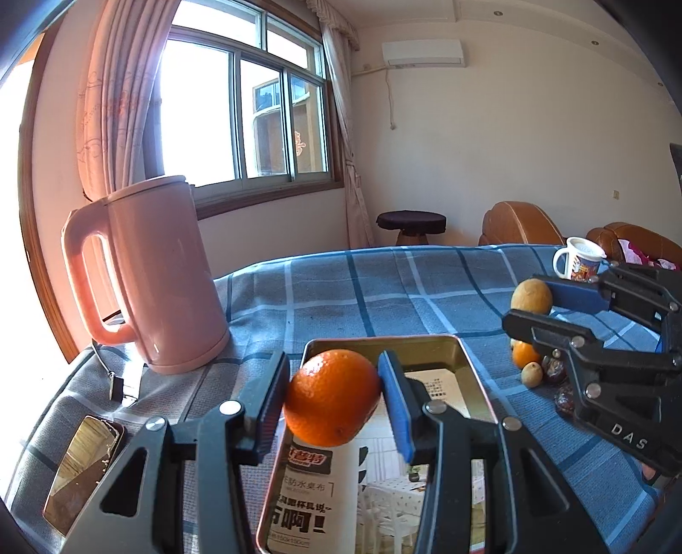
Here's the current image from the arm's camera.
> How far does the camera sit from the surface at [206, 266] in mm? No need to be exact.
305
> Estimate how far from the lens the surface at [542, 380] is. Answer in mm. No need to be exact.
200
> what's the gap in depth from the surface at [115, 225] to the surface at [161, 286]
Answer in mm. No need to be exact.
50
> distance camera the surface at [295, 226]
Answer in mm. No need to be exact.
1725
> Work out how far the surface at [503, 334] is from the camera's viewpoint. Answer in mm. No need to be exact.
292
